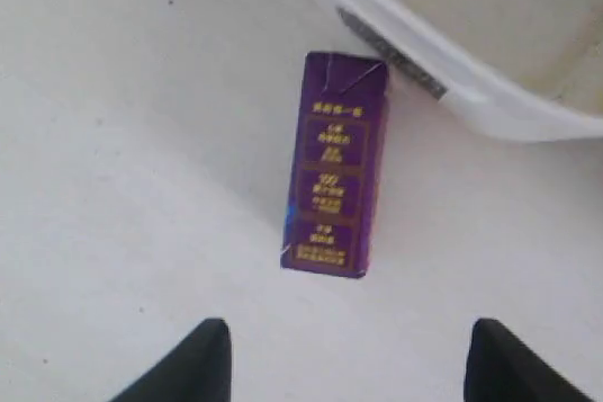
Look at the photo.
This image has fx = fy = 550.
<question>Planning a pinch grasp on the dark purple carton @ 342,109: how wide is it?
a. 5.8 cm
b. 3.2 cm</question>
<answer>b.</answer>
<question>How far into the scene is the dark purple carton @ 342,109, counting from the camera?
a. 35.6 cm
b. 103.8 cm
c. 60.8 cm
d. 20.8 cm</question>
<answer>d.</answer>
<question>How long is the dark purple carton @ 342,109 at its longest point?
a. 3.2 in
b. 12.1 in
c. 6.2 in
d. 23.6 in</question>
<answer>a.</answer>
